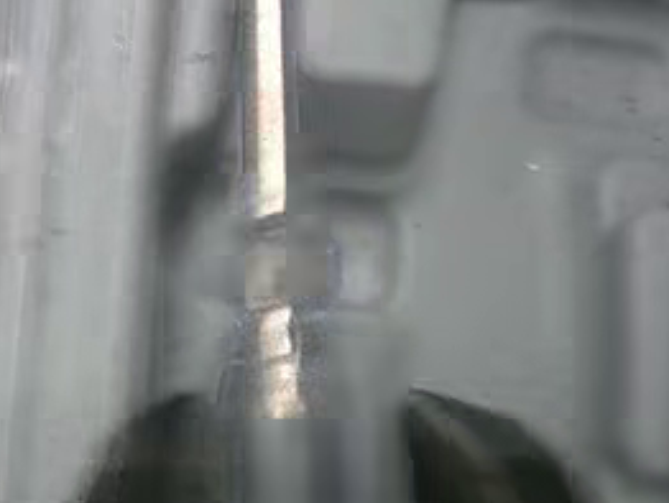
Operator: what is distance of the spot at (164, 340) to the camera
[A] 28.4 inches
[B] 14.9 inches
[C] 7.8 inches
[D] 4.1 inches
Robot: D
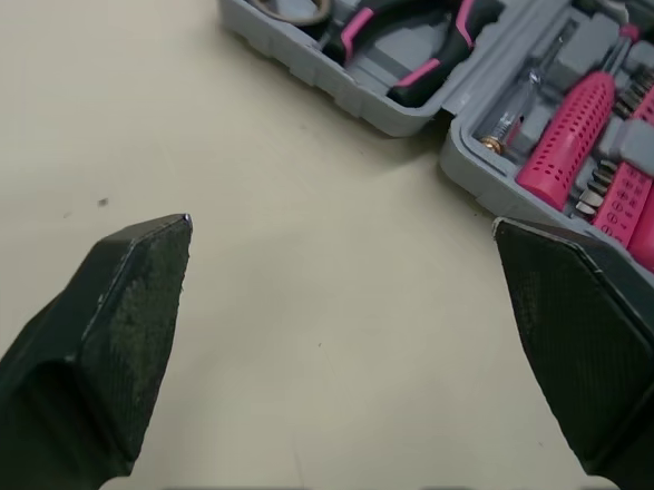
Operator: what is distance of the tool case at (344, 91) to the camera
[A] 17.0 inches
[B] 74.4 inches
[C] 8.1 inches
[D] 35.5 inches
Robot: C
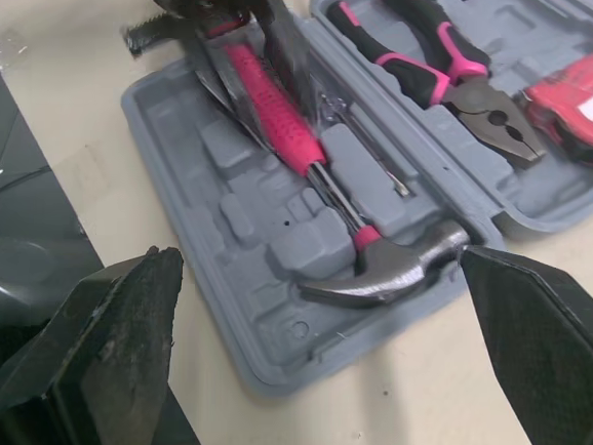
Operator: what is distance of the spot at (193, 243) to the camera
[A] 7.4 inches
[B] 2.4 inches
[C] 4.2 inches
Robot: A
